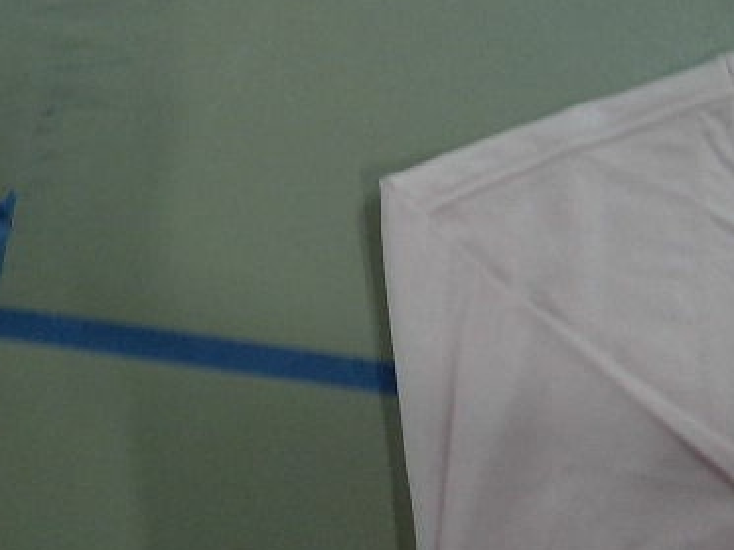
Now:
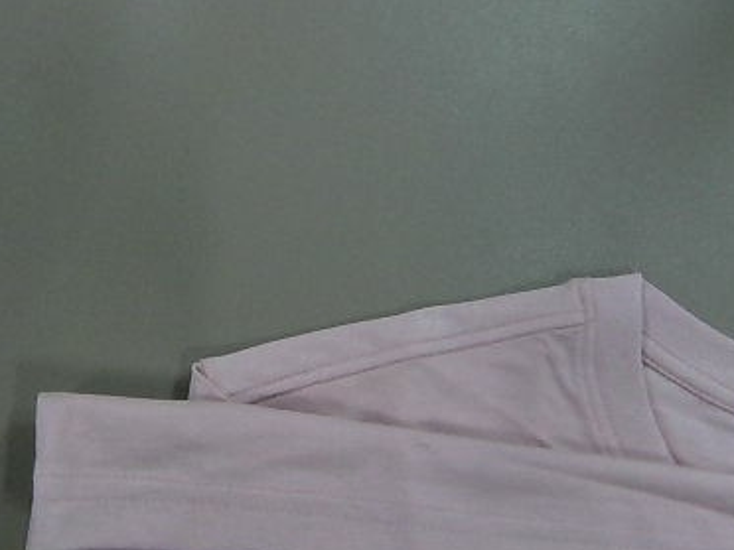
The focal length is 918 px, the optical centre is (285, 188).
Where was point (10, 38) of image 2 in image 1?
out of view
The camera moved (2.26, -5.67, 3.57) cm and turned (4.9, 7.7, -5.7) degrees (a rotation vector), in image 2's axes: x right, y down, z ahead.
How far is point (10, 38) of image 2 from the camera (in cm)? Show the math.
Match in image 1: out of view, so can't triangulate
Estimated depth ~ 30.3 cm
